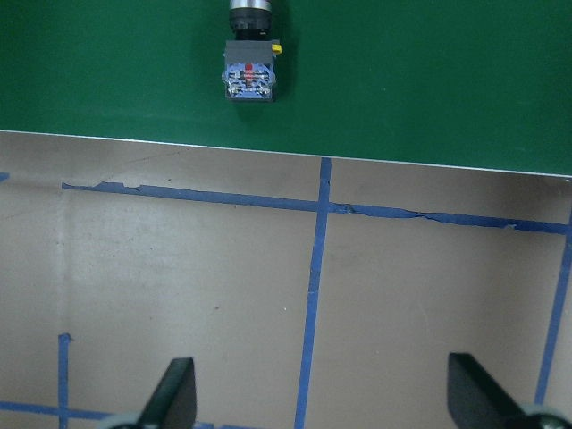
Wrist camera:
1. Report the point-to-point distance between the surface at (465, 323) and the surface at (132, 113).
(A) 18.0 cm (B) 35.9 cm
B
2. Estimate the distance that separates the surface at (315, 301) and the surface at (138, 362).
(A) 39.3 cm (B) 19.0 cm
B
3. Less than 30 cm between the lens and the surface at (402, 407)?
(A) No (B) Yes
A
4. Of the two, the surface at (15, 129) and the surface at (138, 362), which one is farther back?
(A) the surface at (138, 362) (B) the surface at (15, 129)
A
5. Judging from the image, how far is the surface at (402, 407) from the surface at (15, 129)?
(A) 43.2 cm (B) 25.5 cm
A
